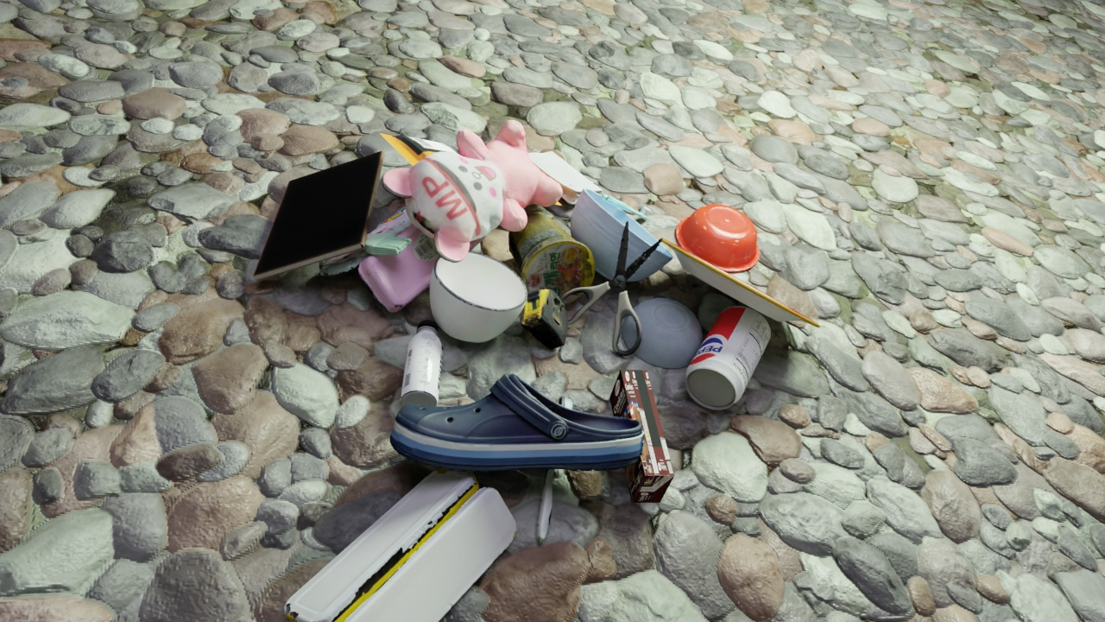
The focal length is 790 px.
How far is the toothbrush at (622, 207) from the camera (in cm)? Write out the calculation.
Opposite edges: (600, 195), (646, 219)
Real size parallel to the image plane: about 7.3 cm
Size in pixels = sqrt((646 - 600)^2 + (219 - 195)^2) = 52 px
Depth = focal length * real size / size in pixels = 790 * 7.3 / 52 = 110.9 cm
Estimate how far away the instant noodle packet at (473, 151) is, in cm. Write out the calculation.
Opposite edges: (392, 169), (572, 168)
Real size parallel to the image plane: about 25.3 cm
Size in pixels = sqrt((572 - 392)^2 + (169 - 168)^2) = 180 px
Depth = focal length * real size / size in pixels = 790 * 25.3 / 180 = 111.0 cm
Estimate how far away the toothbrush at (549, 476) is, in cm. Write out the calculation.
Opposite edges: (567, 398), (539, 544)
Real size parallel to the image plane: about 15.7 cm
Size in pixels = sqrt((567 - 539)^2 + (544 - 398)^2) = 149 px
Depth = focal length * real size / size in pixels = 790 * 15.7 / 149 = 83.2 cm
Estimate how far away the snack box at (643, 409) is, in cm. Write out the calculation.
Opposite edges: (627, 369), (656, 503)
Real size parallel to the image plane: about 15.0 cm
Size in pixels = sqrt((656 - 627)^2 + (503 - 369)^2) = 137 px
Depth = focal length * real size / size in pixels = 790 * 15.0 / 137 = 86.5 cm
